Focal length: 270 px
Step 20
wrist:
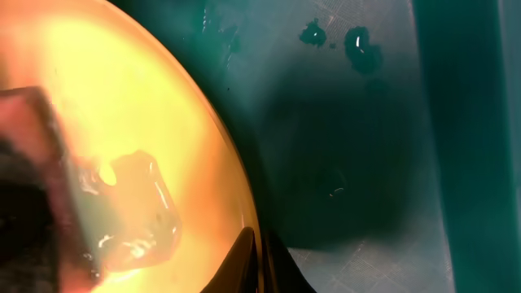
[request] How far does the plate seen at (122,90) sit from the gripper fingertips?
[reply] 7.6 centimetres
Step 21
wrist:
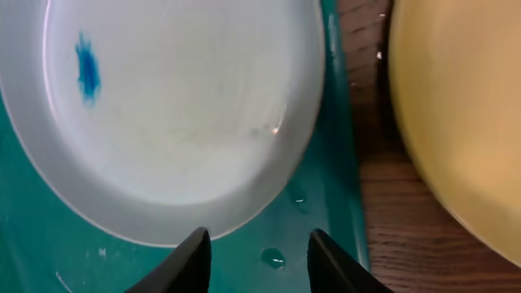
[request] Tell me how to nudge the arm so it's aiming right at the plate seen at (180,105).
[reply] left 4.2 centimetres and up 3.1 centimetres
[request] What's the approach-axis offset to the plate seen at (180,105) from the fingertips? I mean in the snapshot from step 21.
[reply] 6.6 centimetres
